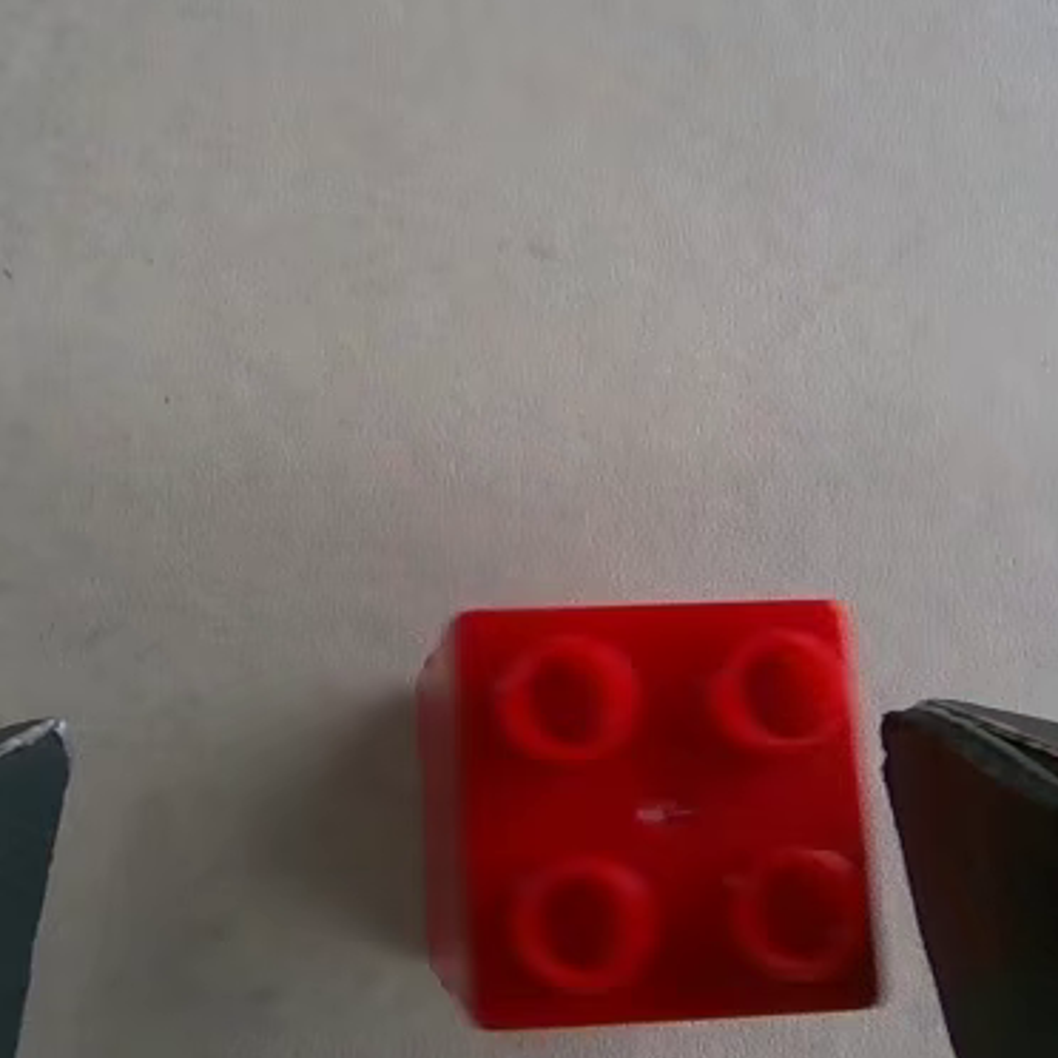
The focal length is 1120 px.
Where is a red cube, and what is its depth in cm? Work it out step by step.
Location: (647, 806)
Opposite edges: (632, 606), (656, 1020)
Apparent span = √((656 - 632)² + (1020 - 606)²) = 415 px
Actual span ≈ 3.2 cm
Distance = focal length × actual span / apparent span = 1120 × 3.2 / 415 = 8.6 cm
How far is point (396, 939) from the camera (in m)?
0.113
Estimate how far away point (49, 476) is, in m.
0.122
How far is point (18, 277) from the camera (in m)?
0.127
